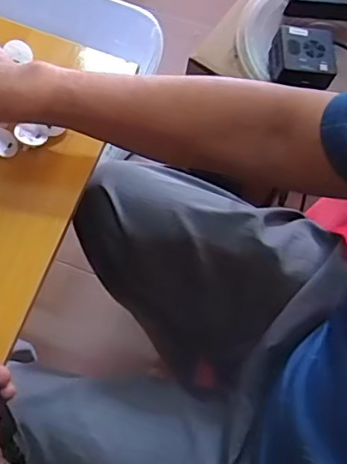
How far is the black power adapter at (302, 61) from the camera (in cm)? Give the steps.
Endpoints: (268, 57), (336, 57)
Physical span: about 9.6 cm
Span in pixels = 336 - 268 = 68 px
Focal length: about 540 px
Distance = focal length * physical span / span in pixels = 540 * 9.6 / 68 = 76.2 cm
